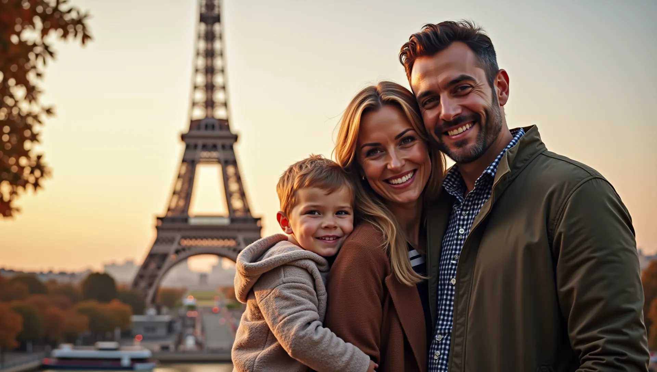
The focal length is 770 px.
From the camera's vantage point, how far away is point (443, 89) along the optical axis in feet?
11.6

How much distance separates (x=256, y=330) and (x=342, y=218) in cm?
66

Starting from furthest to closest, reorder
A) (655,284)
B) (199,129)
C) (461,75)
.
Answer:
(199,129) → (655,284) → (461,75)

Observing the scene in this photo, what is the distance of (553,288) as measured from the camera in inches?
118

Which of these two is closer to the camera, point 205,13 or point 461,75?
point 461,75

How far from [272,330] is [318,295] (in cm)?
26

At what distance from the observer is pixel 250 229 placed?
35438 millimetres

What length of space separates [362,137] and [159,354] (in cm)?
3549

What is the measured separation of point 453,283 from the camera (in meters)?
3.41

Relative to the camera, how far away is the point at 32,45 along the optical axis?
3.94m

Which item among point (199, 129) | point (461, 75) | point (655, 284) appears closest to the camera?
point (461, 75)

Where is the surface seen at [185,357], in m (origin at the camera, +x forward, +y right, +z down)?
(36.81, -6.85, 8.23)

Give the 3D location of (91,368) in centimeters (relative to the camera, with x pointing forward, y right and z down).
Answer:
(3409, -1050, 809)

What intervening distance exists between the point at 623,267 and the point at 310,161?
158 cm

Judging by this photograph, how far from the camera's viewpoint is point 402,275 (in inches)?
136

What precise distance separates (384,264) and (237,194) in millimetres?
32986

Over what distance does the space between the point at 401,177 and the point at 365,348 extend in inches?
34.3

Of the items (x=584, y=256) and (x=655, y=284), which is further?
(x=655, y=284)

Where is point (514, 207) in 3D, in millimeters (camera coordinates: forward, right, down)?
(3172, 769, 88)

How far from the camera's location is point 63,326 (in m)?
39.1

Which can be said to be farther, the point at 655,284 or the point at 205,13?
the point at 205,13

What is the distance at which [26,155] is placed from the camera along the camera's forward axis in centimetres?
395

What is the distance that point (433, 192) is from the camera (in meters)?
3.87
